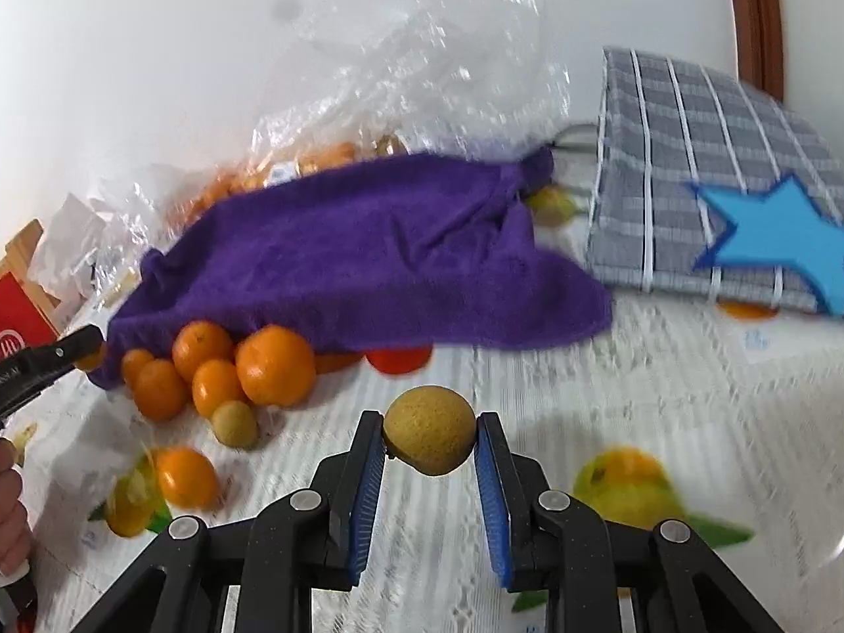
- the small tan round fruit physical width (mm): 27
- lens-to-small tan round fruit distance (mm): 106
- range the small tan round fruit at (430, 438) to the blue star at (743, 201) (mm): 269
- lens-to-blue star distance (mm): 210
